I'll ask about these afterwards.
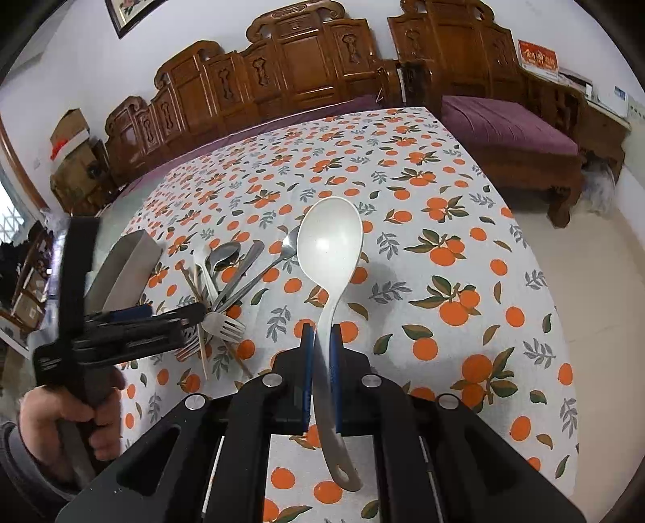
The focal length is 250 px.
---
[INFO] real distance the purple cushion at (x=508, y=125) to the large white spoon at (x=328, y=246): 34.7 inches
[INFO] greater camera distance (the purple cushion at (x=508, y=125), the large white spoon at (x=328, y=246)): The purple cushion
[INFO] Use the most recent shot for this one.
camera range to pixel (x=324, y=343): 4.5 inches
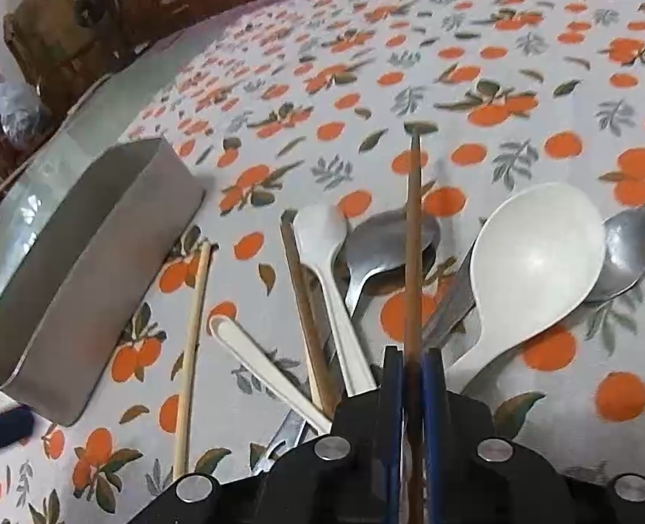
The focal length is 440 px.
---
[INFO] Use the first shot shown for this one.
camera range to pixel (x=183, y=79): 38.9 inches
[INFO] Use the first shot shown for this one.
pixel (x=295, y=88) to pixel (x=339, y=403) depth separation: 37.2 inches
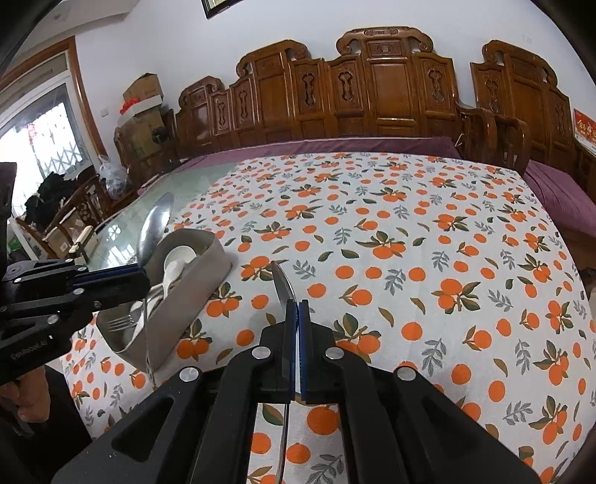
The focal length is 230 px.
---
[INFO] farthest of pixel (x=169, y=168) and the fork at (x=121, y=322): Pixel (x=169, y=168)
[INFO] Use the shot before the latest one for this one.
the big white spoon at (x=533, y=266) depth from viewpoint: 6.1 inches
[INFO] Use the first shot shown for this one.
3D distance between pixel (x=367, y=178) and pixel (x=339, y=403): 13.4 inches
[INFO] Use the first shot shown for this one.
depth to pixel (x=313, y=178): 15.3 inches
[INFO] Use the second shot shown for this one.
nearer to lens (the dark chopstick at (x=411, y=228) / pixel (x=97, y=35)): The dark chopstick at (x=411, y=228)
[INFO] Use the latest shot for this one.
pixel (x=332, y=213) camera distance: 14.6 inches
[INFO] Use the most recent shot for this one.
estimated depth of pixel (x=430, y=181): 15.3 inches
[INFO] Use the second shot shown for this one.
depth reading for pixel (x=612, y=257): 5.6 inches
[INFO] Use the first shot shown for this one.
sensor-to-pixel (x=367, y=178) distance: 13.8 inches
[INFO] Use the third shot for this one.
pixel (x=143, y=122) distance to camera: 56.5 inches
